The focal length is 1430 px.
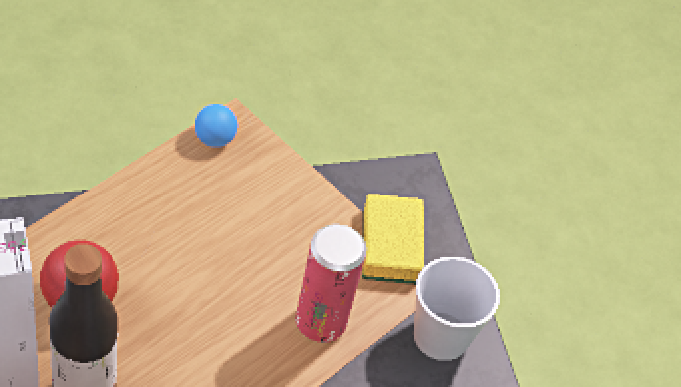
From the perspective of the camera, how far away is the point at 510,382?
1.423 meters

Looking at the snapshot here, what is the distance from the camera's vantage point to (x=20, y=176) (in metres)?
2.613

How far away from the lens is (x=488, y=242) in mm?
2671

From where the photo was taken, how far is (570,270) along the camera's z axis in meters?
2.658

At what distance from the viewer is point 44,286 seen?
1.356m

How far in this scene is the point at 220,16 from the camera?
2.926 metres
